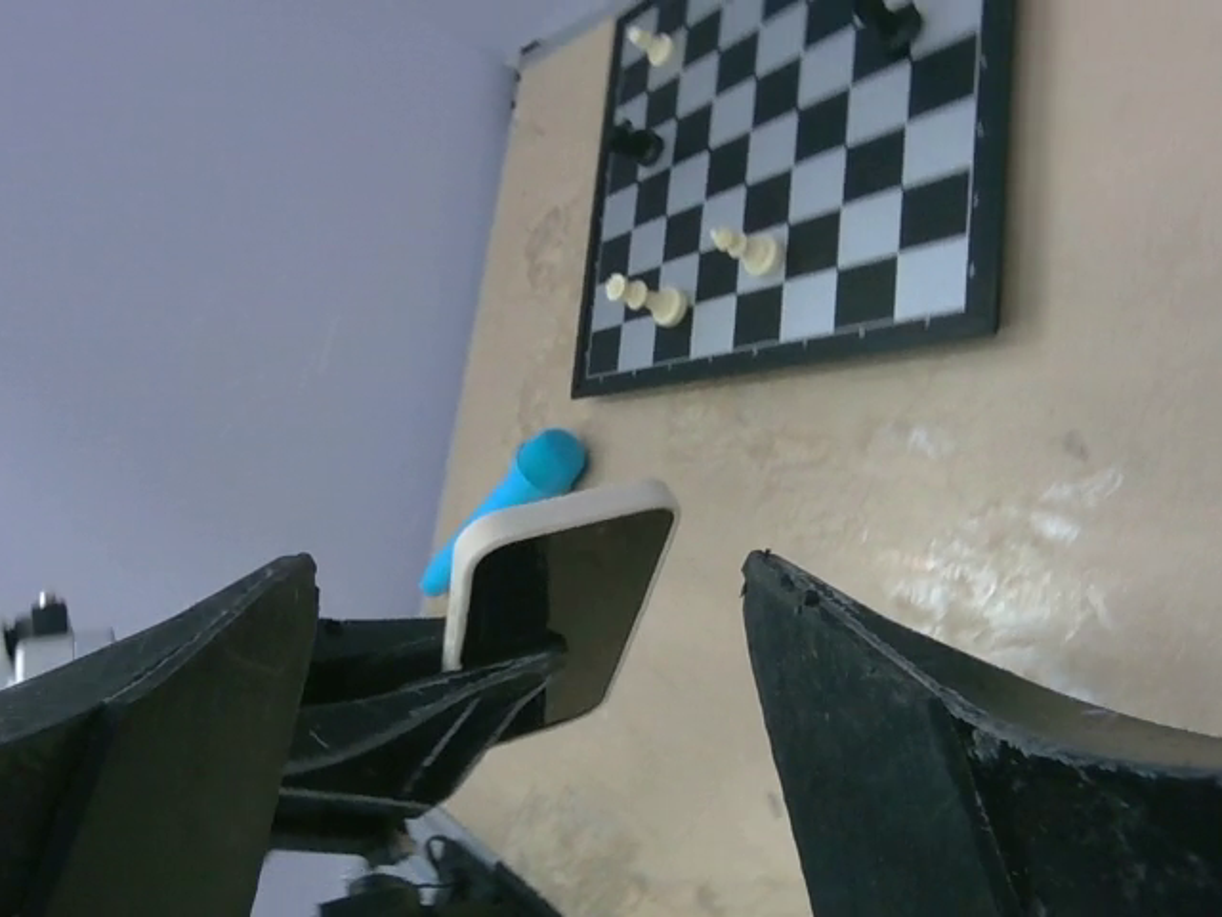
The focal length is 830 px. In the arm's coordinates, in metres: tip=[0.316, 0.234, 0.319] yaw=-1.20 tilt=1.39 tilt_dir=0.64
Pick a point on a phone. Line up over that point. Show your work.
Phone: at (602, 606)
Spot straight below the gripper: (1191, 730)
Gap right in the image ≈ -0.097 m
Gap up in the image ≈ 0.039 m
Image right, in the arm's axes = (cos(yaw), sin(yaw)) = (cos(-1.20), sin(-1.20)) = (0.362, -0.932)
Image up, in the arm's axes = (-sin(yaw), cos(yaw)) = (0.932, 0.362)
Move = gap right * image right + gap up * image up = -0.097 * (0.362, -0.932) + 0.039 * (0.932, 0.362) = (0.001, 0.105) m
New position = tip + move = (0.316, 0.234) + (0.001, 0.105) = (0.317, 0.339) m
Length of the move = sqrt(0.001^2 + 0.105^2) = 0.105 m
Lined up to begin with (within 0.02 m)? 0.105 >= 0.02, so no
